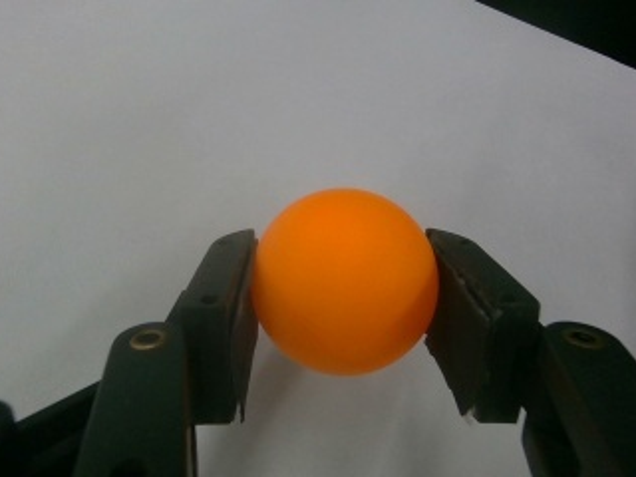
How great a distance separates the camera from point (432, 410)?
0.132 m

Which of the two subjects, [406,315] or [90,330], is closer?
[406,315]

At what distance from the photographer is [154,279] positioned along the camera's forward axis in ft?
0.446

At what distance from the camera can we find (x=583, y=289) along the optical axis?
6.62 inches

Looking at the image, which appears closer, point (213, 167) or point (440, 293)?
point (440, 293)

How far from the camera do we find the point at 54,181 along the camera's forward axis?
0.483 ft

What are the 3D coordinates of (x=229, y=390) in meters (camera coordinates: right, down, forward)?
(-0.015, 0.026, 0.073)

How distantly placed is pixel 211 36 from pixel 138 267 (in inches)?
5.12

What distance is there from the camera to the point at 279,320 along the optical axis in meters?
0.077

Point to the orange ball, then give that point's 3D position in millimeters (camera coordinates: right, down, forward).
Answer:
(344, 281), at (4, 7, 71)

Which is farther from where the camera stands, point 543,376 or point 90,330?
point 90,330

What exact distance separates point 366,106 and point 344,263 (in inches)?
5.82

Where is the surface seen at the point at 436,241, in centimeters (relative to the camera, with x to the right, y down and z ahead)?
(2.4, 0.1, 9.1)

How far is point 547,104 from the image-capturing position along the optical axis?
23.0 cm

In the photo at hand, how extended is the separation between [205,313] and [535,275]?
0.461 ft

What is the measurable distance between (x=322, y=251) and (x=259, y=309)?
21 mm

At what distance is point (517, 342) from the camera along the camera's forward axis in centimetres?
7.0

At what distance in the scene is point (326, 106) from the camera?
0.645 ft
